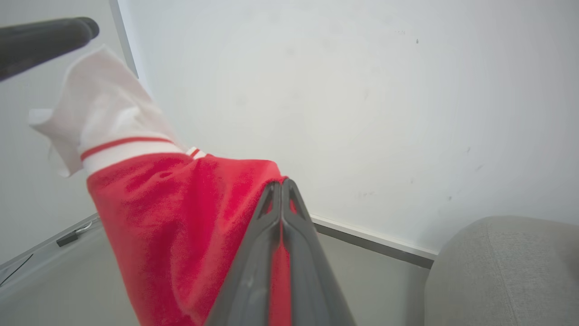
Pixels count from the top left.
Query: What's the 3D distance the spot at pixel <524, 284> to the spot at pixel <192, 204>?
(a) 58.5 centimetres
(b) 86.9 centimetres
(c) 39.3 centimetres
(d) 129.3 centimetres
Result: c
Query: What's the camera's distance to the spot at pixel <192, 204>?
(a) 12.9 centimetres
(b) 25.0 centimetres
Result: a
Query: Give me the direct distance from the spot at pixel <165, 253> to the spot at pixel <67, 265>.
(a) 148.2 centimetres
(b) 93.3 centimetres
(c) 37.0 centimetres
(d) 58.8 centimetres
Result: b
